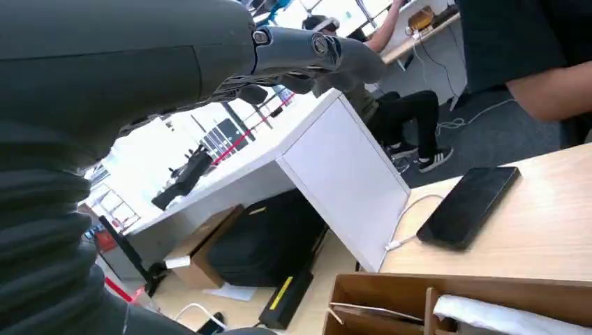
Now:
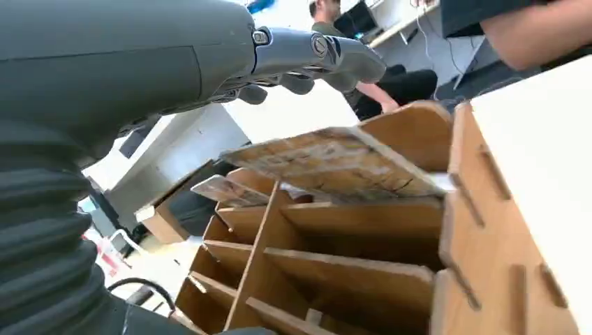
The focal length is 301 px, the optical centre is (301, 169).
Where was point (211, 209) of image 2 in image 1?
[264, 266]
